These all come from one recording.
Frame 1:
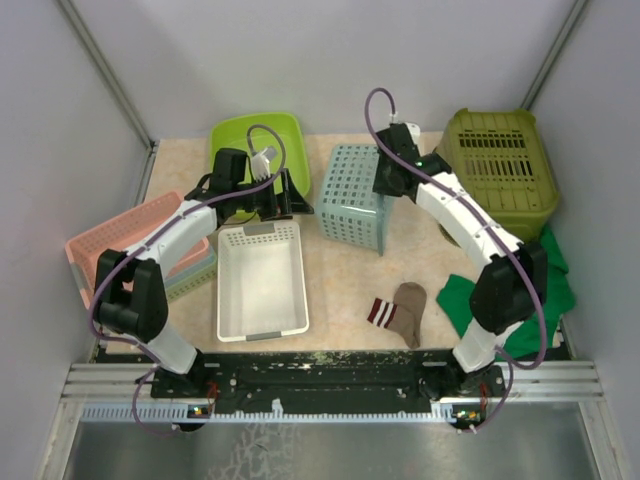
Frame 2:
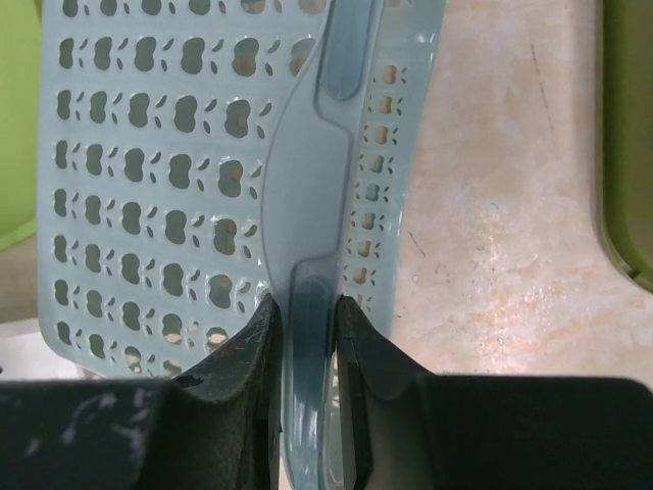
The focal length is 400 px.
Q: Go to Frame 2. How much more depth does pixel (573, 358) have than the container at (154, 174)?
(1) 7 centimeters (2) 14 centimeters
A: (2) 14 centimeters
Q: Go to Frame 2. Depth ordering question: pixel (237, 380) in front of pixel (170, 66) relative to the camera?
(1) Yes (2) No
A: (1) Yes
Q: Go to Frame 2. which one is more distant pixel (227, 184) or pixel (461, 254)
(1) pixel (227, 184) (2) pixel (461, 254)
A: (2) pixel (461, 254)
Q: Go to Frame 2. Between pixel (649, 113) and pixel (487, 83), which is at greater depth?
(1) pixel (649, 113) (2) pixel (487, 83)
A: (2) pixel (487, 83)
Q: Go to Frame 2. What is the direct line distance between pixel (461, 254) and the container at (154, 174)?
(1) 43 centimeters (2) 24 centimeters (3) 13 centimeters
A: (2) 24 centimeters
